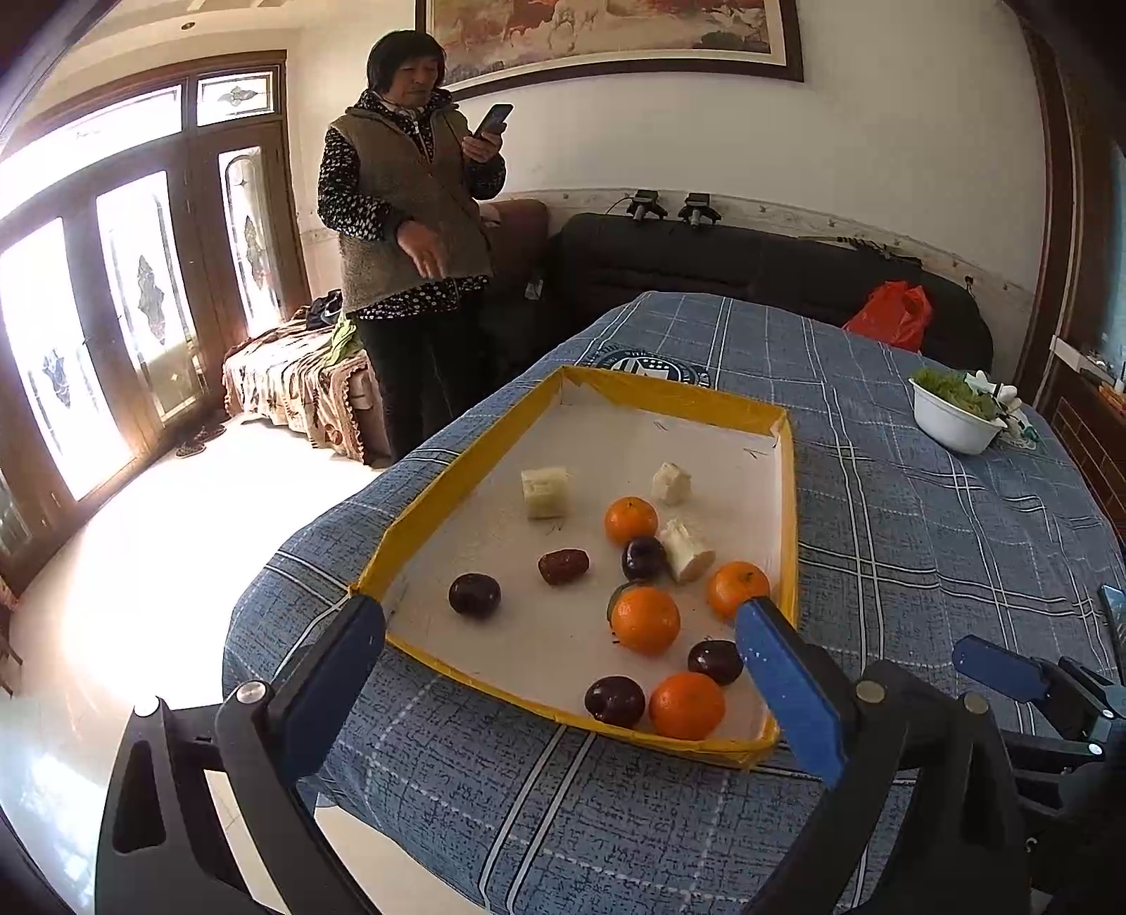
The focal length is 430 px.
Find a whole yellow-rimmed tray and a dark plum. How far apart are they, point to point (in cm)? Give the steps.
Whole yellow-rimmed tray: at (611, 427), depth ≈ 40.8 cm
Dark plum: at (475, 595), depth ≈ 23.2 cm
Difference across the image ≈ 14.7 cm
Depth difference = 40.8 - 23.2 = 17.6 cm
Distance = √(difference across the image² + depth difference²) = √(14.7² + 17.6²) = 22.9 cm
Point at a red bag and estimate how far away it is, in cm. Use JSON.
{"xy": [897, 312], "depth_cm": 86.3}
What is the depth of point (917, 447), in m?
0.36
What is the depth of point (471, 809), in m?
0.15
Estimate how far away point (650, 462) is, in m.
0.36
